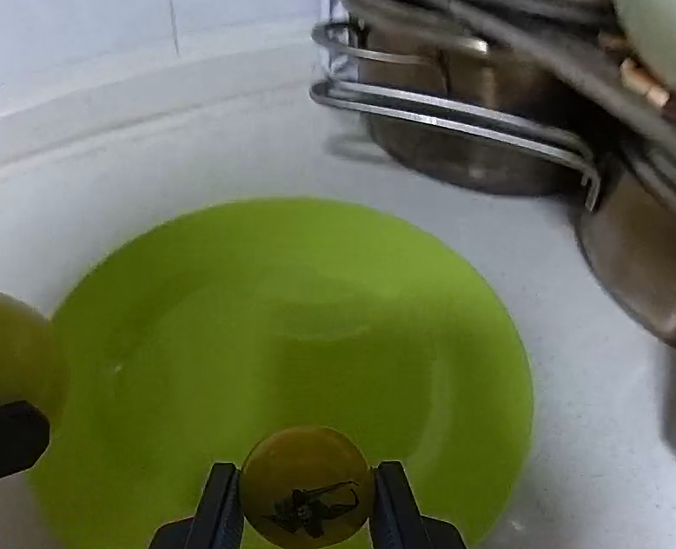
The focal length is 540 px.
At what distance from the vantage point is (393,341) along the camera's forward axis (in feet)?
0.802

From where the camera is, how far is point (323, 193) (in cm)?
33.5

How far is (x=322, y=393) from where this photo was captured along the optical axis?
8.85 inches

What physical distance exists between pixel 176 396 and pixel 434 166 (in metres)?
0.213

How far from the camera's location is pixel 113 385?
0.221 m

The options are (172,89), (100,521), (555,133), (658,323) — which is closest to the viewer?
(100,521)

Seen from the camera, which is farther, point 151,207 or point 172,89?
point 172,89

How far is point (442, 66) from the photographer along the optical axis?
28.4 centimetres

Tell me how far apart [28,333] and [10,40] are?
12.96 inches

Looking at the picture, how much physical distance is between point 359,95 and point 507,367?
0.549ft

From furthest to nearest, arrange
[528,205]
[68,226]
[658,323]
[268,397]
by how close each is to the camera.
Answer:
[528,205] > [68,226] > [658,323] > [268,397]

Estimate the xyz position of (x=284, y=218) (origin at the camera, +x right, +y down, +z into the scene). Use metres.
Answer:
(-0.029, -0.030, 0.288)

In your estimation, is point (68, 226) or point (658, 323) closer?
point (658, 323)

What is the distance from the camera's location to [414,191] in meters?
0.341

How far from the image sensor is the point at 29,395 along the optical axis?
0.117 meters

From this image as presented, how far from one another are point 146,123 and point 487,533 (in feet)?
1.249

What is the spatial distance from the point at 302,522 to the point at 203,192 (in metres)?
0.267

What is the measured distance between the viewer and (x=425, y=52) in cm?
28.6

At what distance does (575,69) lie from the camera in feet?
0.662

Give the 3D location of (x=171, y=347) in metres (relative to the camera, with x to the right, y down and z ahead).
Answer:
(-0.077, 0.033, 0.240)

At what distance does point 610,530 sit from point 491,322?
0.350ft

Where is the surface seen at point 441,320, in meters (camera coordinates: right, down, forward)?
(0.048, 0.021, 0.246)

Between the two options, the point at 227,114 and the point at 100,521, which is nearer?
the point at 100,521
